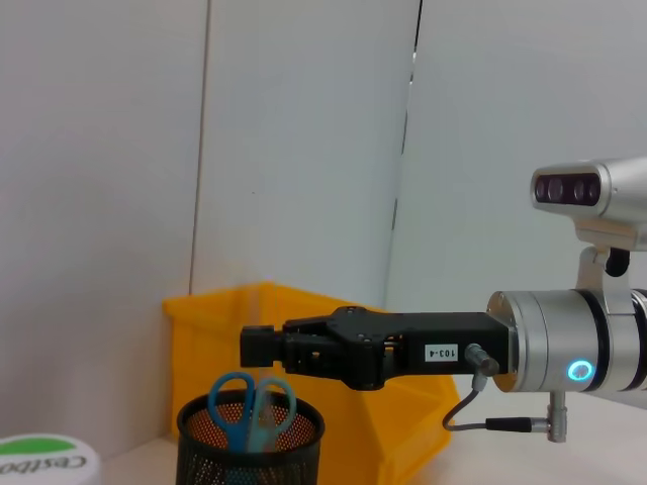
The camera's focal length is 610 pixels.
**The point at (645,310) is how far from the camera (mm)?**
333

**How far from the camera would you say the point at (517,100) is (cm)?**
76.7

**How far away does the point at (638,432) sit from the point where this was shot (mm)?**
639

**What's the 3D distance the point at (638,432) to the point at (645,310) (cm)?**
37.8

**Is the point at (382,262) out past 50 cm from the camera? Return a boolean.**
True

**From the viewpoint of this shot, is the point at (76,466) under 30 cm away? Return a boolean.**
True

